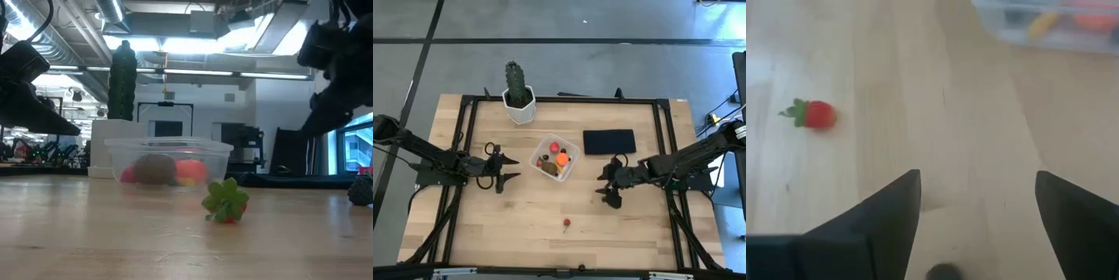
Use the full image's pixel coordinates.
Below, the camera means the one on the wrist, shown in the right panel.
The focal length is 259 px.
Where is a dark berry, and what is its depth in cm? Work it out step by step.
Position in the image: (943, 275)
Edge pixels: (926, 274), (962, 274)
Size in the image = 962 − 926 = 36 px
Physical size ≈ 2.4 cm
Distance from the camera = focal length × physical size ÷ size in the image = 259 × 2.4 ÷ 36 = 17.3 cm
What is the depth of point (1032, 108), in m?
0.215
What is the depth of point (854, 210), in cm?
6.8
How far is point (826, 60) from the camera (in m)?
0.312
